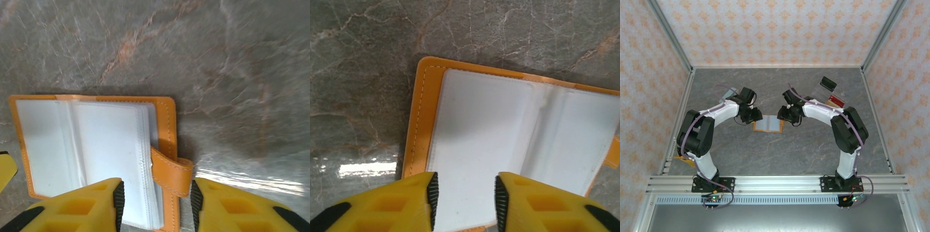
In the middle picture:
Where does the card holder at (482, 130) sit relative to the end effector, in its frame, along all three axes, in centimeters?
0.9 cm to the right / 0.9 cm up / 2.8 cm forward.
